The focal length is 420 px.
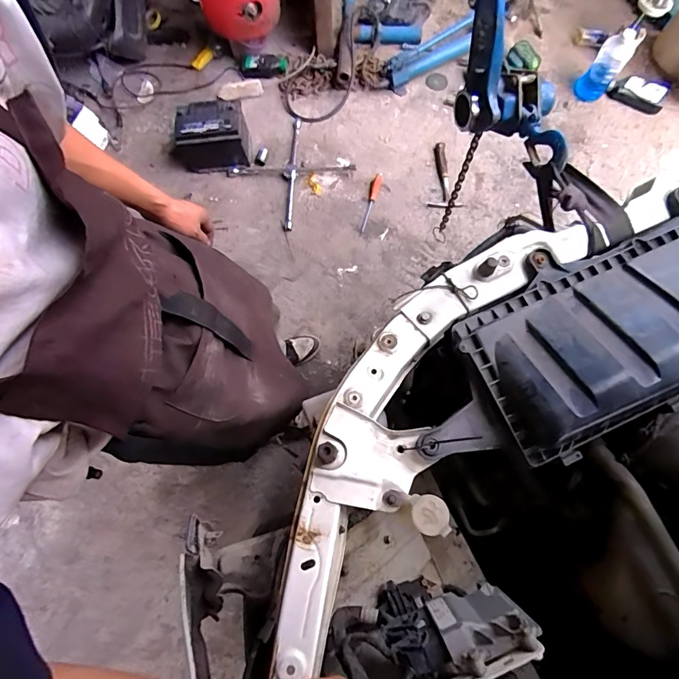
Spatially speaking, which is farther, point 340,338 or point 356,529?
point 340,338

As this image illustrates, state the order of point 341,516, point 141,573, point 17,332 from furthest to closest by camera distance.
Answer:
point 141,573 > point 341,516 > point 17,332

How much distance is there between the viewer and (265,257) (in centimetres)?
156.7

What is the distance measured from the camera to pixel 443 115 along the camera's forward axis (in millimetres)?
1753

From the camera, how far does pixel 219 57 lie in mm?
1794

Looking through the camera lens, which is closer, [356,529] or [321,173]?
[356,529]

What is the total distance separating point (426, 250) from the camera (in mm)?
1576

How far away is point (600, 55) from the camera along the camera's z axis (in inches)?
65.43

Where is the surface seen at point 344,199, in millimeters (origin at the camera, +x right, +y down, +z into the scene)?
(20, -552, 1646)

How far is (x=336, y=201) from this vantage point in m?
1.640

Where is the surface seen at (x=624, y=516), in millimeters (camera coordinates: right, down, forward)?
(423, 261, 619)

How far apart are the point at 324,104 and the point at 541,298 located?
156.2 centimetres

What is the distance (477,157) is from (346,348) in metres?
0.984

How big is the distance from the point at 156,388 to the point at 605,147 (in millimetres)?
2041

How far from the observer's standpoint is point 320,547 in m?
0.453

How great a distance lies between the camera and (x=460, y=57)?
1.799 metres

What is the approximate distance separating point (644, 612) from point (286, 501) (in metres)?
0.938

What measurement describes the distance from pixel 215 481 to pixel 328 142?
1367 millimetres

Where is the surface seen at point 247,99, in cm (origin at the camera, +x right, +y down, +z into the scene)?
(-38.8, -101.4, 176.5)

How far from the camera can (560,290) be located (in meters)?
0.570

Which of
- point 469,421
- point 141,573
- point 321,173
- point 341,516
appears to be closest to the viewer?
point 341,516

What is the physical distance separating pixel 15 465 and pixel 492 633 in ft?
1.552

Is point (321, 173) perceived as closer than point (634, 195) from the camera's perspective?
No
